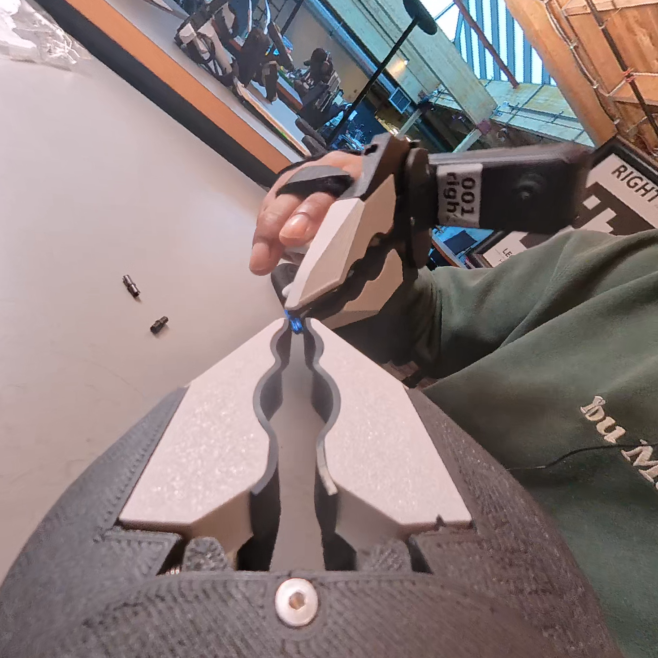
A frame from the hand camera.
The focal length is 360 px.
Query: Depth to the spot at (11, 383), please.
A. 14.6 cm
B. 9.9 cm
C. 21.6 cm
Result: A.
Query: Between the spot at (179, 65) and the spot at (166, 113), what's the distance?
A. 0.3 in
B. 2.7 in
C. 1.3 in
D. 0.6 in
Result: B.
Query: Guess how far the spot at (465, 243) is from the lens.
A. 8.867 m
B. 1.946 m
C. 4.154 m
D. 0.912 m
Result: C.
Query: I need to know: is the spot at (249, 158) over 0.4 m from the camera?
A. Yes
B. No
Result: A.
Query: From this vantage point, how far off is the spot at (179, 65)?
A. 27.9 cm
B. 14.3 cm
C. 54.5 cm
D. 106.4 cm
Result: C.
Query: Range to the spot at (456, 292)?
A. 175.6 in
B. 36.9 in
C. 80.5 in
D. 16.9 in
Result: D.
